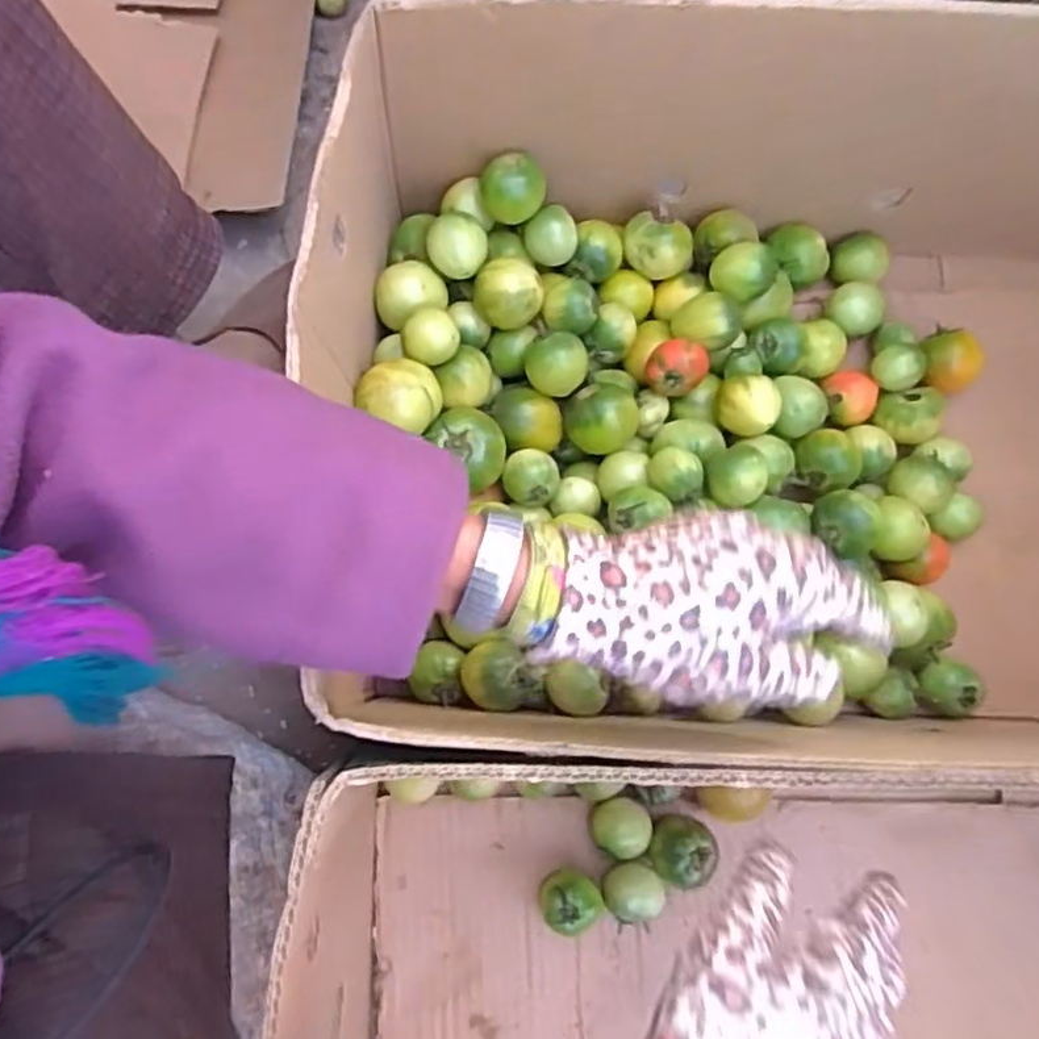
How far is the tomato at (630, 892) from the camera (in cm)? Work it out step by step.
Opposite edges: (602, 891), (667, 891)
Physical span ≈ 4.0 cm
Apparent span = 667 - 602 = 65 px
Focal length ≈ 790 px
Depth = focal length × physical span / apparent span = 790 × 4.0 / 65 = 48.6 cm
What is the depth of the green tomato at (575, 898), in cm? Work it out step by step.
Opposite edges: (571, 868), (571, 937)
Physical span ≈ 4.1 cm
Apparent span = 937 - 868 = 69 px
Depth = focal length × physical span / apparent span = 790 × 4.1 / 69 = 46.9 cm
